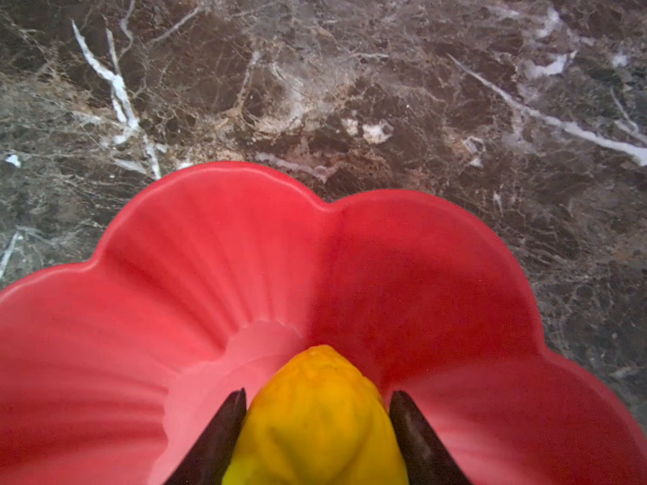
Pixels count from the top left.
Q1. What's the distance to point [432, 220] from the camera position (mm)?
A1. Approx. 98 mm

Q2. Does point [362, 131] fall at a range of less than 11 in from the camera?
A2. Yes

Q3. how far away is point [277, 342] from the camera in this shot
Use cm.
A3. Approx. 13.6 cm

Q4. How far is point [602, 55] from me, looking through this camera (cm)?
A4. Approx. 16.2 cm

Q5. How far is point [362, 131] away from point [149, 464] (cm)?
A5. Approx. 19.3 cm

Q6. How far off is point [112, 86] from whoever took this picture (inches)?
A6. Approx. 6.1 in

